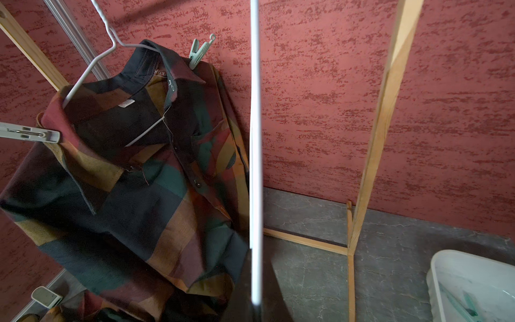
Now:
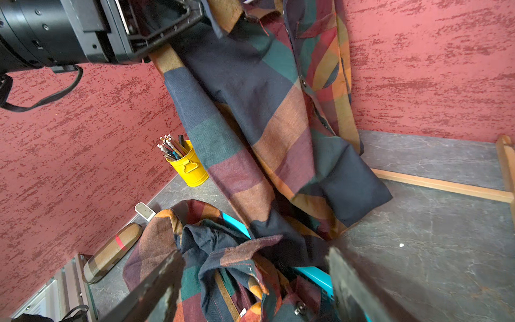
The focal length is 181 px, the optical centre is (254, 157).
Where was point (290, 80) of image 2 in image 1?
[180, 196]
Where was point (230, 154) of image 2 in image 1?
[115, 283]
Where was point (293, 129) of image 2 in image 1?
[184, 235]
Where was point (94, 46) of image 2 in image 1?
moved
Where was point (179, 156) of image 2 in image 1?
hidden
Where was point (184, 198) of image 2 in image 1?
hidden
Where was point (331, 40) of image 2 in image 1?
[226, 137]
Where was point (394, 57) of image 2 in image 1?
[278, 145]
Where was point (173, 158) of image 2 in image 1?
hidden
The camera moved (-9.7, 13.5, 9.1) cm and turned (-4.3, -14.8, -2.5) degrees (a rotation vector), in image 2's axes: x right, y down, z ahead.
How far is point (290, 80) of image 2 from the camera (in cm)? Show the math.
Same point in image 1: (180, 196)
Lens distortion: small, but non-square pixels can throw off triangulation
Estimated depth ≈ 25.5 cm
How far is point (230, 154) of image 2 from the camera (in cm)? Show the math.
Same point in image 1: (115, 283)
Lens distortion: small, but non-square pixels can throw off triangulation
Estimated depth ≈ 20.3 cm
